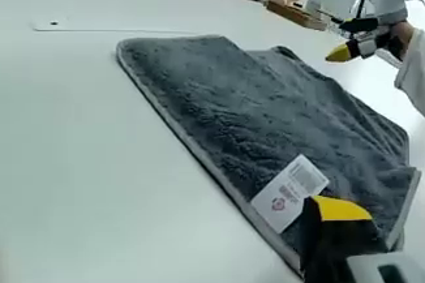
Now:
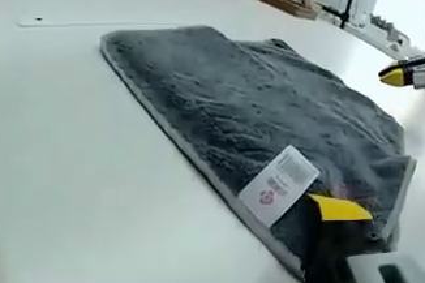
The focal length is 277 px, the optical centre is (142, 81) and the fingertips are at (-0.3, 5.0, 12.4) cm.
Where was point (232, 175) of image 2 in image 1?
[246, 182]
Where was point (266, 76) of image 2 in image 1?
[278, 86]
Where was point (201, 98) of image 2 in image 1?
[216, 107]
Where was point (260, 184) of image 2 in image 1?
[272, 192]
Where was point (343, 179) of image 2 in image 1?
[351, 189]
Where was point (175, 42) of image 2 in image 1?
[189, 51]
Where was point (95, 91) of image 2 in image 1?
[111, 98]
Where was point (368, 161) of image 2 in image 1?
[375, 171]
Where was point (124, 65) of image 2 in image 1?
[140, 73]
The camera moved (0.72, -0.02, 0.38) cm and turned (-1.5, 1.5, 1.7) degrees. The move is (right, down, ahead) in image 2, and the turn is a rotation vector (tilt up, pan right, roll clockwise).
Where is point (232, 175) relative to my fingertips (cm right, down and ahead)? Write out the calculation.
Match in image 1: (246, 182)
Lens distortion: too large to triangulate
Depth by eye ≈ 16.2 cm
Right of the camera ≈ 5.8 cm
Down from the camera ≈ 6.0 cm
Offset = (right, down, depth) − fingertips = (5.8, 6.0, 16.2) − (-0.3, 5.0, 12.4) = (6.1, 1.0, 3.8) cm
Between the fingers? no
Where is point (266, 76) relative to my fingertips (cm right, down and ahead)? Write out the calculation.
Match in image 1: (278, 86)
Lens distortion: too large to triangulate
Depth by eye ≈ 31.5 cm
Right of the camera ≈ 15.3 cm
Down from the camera ≈ -0.7 cm
Offset = (right, down, depth) − fingertips = (15.3, -0.7, 31.5) − (-0.3, 5.0, 12.4) = (15.6, -5.7, 19.1) cm
Between the fingers? no
